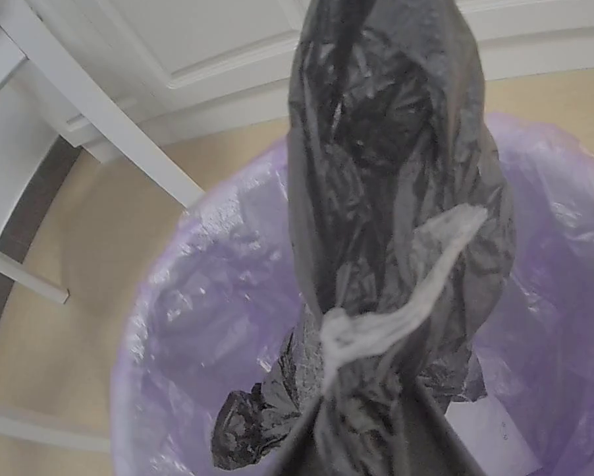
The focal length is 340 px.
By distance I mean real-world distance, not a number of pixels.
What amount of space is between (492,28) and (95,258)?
811 millimetres

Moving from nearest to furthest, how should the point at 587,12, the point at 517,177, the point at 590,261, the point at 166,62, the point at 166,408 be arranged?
the point at 590,261, the point at 517,177, the point at 166,408, the point at 587,12, the point at 166,62

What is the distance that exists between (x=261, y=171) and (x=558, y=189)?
13.6cm

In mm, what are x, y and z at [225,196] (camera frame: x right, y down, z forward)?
(-37, -21, 177)

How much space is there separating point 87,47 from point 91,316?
0.475 metres

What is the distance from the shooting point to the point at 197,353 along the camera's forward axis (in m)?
0.173

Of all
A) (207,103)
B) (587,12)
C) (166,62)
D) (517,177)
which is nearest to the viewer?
(517,177)

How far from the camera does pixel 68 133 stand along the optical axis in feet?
2.568

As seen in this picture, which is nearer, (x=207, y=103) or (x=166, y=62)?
(x=166, y=62)

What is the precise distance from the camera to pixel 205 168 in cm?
63.9

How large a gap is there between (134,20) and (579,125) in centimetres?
67.0

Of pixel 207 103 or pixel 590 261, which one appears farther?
pixel 207 103

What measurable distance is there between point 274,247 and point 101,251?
2.061ft

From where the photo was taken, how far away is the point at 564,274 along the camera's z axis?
0.355 ft

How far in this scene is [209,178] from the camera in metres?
0.616

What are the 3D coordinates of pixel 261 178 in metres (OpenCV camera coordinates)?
(-0.019, -0.030, 0.175)

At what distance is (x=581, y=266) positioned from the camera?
0.099 meters

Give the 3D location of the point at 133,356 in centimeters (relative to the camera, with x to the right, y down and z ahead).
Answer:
(-7.9, 5.7, 15.8)

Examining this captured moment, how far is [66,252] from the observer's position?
2.500ft

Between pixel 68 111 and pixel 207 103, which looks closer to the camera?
pixel 207 103

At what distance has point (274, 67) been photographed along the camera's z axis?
49.4cm

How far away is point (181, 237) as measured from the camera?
177mm

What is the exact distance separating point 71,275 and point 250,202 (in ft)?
2.338
